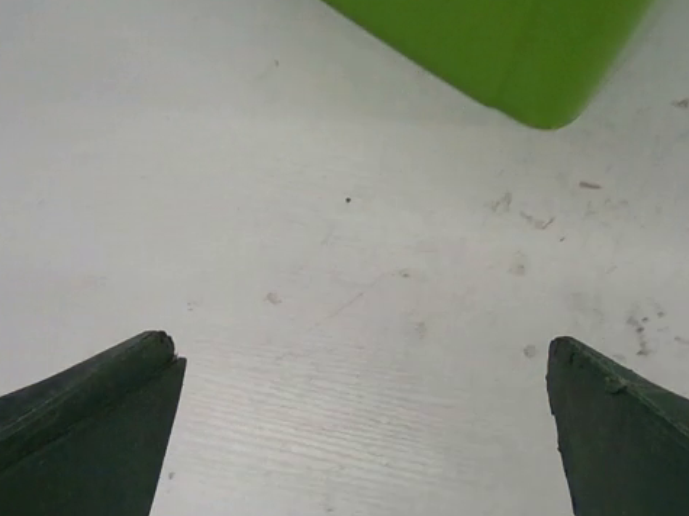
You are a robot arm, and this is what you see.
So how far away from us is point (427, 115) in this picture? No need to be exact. Approximately 38 centimeters.
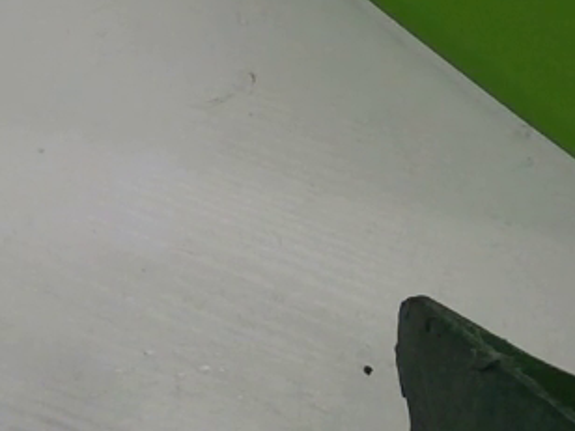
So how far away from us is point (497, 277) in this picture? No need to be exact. Approximately 24 centimeters.
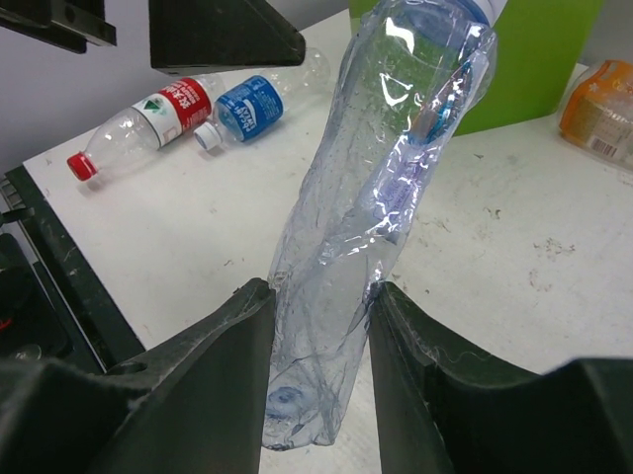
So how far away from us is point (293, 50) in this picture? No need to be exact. Approximately 20 centimeters.
